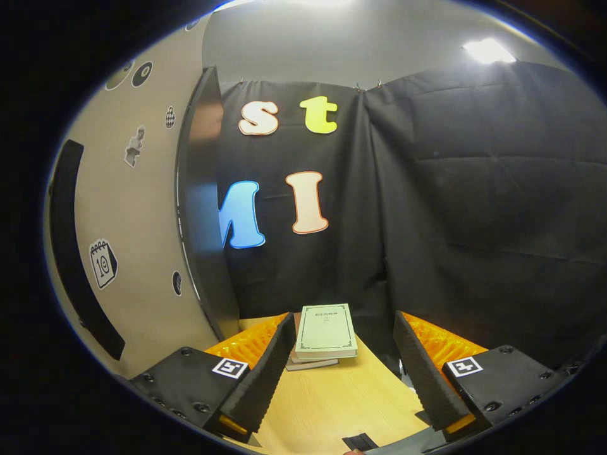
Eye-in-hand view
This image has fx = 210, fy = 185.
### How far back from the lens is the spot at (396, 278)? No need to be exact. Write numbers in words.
seventy-three centimetres

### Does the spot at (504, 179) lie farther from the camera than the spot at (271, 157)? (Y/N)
N

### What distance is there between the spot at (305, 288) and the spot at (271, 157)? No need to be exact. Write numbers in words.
sixty-seven centimetres

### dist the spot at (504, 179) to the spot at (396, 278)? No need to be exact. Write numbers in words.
sixty-one centimetres

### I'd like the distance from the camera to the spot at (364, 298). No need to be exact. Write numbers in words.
eighty-seven centimetres

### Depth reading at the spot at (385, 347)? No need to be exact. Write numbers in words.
eighty-one centimetres

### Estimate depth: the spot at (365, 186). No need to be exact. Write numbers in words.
eighty-five centimetres

